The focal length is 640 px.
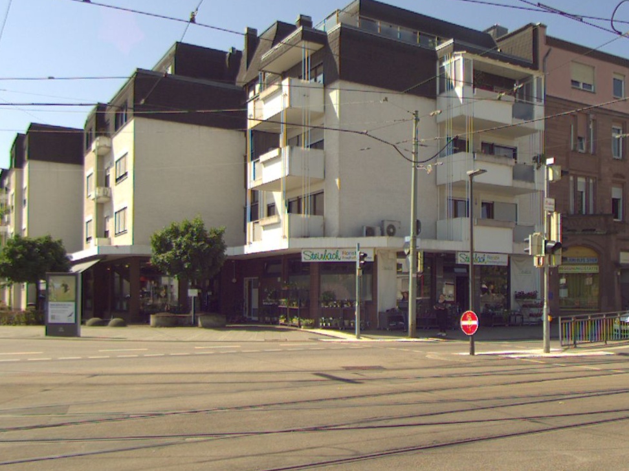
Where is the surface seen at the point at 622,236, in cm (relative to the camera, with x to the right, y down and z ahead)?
(1749, 7, 3591)

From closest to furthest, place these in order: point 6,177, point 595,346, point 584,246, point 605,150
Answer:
point 595,346 → point 584,246 → point 605,150 → point 6,177

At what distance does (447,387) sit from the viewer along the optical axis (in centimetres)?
1004

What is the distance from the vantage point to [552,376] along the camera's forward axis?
11.6 m

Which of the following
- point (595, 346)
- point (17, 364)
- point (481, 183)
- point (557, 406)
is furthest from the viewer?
point (481, 183)

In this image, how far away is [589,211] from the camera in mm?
32965

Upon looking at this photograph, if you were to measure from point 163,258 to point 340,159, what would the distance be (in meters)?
8.63

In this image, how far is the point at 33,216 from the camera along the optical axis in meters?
43.0

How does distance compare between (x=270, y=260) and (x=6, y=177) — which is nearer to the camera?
(x=270, y=260)

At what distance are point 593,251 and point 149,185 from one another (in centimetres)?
2318

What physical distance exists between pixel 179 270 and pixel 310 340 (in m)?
8.56

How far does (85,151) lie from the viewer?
4024 cm

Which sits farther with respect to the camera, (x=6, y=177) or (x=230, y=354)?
(x=6, y=177)

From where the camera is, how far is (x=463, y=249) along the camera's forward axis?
90.6 ft

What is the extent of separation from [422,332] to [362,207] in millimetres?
5706

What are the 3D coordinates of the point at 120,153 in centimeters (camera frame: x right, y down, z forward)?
(-1040, -419, 3464)

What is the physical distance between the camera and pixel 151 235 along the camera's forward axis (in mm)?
28483

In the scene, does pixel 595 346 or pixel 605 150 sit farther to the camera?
pixel 605 150

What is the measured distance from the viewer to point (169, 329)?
82.6ft

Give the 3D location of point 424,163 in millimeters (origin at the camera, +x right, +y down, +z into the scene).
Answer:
(5016, -3124, 29165)

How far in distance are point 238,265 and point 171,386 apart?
24.9 m

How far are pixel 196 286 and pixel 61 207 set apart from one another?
15.4 metres

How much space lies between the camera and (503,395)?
30.6 ft
